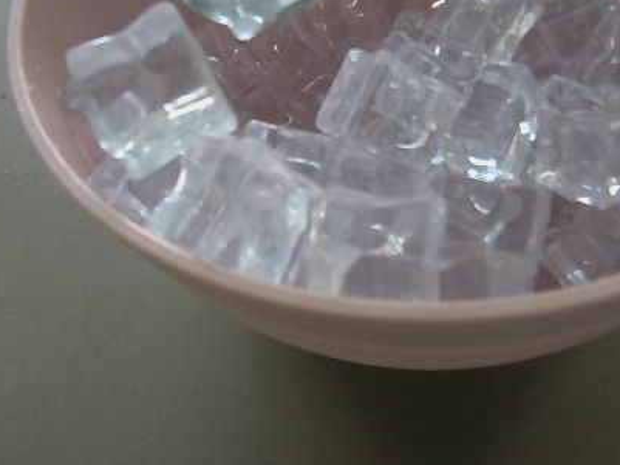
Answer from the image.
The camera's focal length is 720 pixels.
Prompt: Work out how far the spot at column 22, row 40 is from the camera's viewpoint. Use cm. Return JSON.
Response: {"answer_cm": 16.7}

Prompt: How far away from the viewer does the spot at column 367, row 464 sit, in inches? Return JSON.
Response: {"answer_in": 7.9}

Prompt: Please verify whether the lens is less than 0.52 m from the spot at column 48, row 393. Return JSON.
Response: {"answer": true}

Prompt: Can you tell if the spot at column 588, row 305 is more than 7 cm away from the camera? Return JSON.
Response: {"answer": true}

